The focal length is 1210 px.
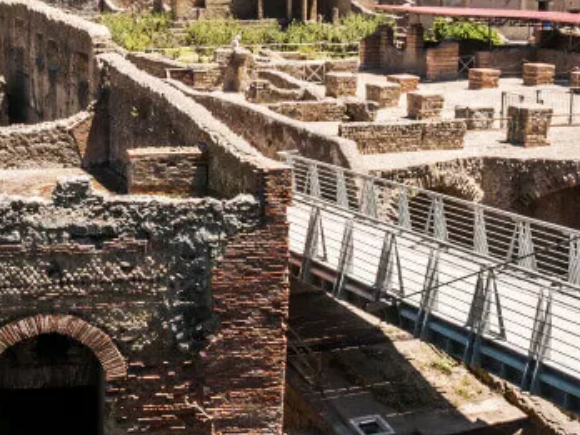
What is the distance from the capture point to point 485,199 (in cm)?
2251

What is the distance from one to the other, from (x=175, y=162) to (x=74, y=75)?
804cm

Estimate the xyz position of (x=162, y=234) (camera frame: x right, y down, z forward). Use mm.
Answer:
(-1336, 178, 12683)

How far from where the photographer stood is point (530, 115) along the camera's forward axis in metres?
23.2

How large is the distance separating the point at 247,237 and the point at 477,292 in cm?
257

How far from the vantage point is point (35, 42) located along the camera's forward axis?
24.7 metres

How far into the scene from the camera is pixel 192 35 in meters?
41.7

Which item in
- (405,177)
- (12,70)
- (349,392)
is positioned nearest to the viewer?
(349,392)

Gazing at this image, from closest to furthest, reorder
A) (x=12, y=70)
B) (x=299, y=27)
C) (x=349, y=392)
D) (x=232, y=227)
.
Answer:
(x=232, y=227) < (x=349, y=392) < (x=12, y=70) < (x=299, y=27)

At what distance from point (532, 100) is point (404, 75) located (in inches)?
139

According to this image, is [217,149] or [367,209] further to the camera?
[367,209]

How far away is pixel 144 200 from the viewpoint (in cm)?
1260

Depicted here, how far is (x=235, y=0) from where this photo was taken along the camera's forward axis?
1987 inches

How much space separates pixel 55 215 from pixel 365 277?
170 inches

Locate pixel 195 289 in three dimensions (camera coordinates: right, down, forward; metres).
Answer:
(-1.00, 0.76, 12.93)

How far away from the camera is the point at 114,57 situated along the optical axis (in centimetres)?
1985

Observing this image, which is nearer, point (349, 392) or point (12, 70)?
point (349, 392)

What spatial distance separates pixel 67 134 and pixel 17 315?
721 centimetres

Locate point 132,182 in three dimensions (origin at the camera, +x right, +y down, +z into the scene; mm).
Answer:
(-1864, -411, 14265)

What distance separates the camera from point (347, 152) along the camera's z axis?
2050cm

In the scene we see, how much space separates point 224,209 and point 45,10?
42.6 feet

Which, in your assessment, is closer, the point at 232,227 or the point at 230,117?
the point at 232,227

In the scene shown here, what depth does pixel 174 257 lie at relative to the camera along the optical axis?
12.8 metres
